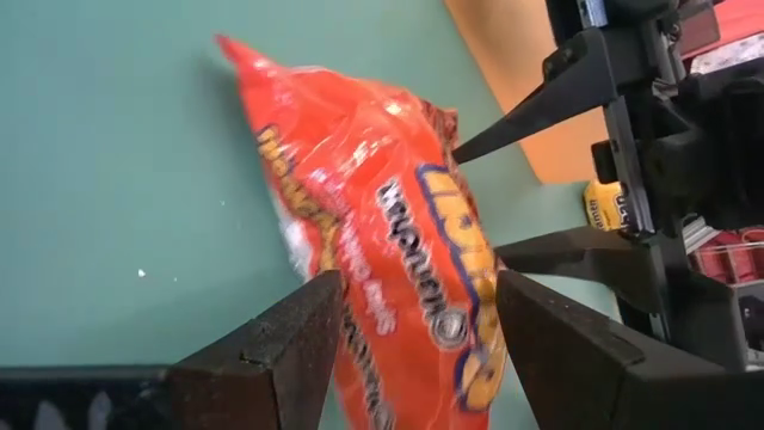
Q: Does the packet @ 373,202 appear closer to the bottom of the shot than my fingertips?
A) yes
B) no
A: B) no
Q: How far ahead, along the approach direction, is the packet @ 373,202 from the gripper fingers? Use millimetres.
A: 10 millimetres
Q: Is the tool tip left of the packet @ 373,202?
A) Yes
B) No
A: B) No
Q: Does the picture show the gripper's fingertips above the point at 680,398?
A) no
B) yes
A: B) yes
